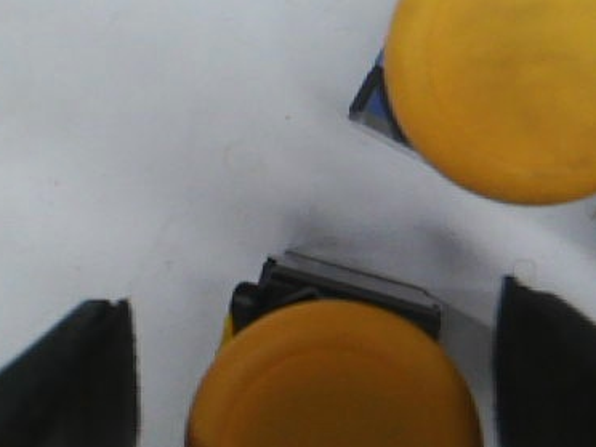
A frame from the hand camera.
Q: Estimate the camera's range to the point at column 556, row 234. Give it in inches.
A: Around 6.9 in
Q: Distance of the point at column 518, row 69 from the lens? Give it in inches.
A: Around 3.9 in
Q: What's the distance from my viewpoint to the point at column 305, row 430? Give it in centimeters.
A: Around 10.2 cm
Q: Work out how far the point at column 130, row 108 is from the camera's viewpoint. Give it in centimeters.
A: Around 17.6 cm
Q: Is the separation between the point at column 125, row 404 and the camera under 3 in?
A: No
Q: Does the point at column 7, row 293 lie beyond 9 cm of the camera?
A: Yes
